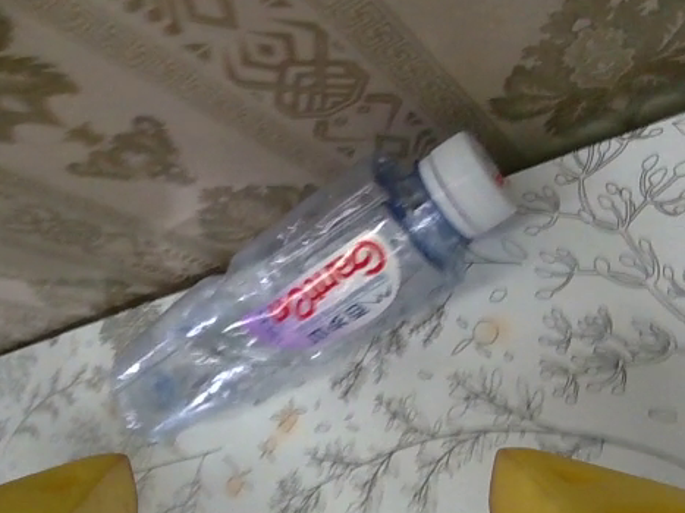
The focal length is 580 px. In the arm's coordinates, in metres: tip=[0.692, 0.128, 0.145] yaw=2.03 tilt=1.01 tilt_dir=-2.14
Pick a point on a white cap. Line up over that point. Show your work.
White cap: at (459, 175)
Where the gripper would land: (549, 477)
Offset right in the image ≈ 0.001 m
Offset up in the image ≈ 0.086 m
Image right, in the arm's axes = (cos(yaw), sin(yaw)) = (cos(2.03), sin(2.03)) = (-0.443, 0.896)
Image up, in the arm's axes = (-sin(yaw), cos(yaw)) = (-0.896, -0.443)
Move = offset right · image right + offset up · image up = 0.001 · (-0.443, 0.896) + 0.086 · (-0.896, -0.443) = (-0.077, -0.037) m
New position = tip + move = (0.692, 0.128) + (-0.077, -0.037) = (0.615, 0.091) m
Length of the move = √((-0.077)² + (-0.037)²) = 0.085 m
Lined up before the move (within 0.02 m)? 0.085 ≥ 0.02, so no
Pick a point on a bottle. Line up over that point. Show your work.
Bottle: at (368, 251)
Where the gripper would land: (549, 477)
Offset right in the image ≈ -0.030 m
Offset up in the image ≈ 0.068 m
Image right, in the arm's axes = (cos(yaw), sin(yaw)) = (cos(2.03), sin(2.03)) = (-0.443, 0.896)
Image up, in the arm's axes = (-sin(yaw), cos(yaw)) = (-0.896, -0.443)
Move = offset right · image right + offset up · image up = -0.030 · (-0.443, 0.896) + 0.068 · (-0.896, -0.443) = (-0.048, -0.057) m
New position = tip + move = (0.692, 0.128) + (-0.048, -0.057) = (0.644, 0.071) m
Length of the move = √((-0.048)² + (-0.057)²) = 0.075 m
Lined up before the move (within 0.02 m)? 0.075 ≥ 0.02, so no
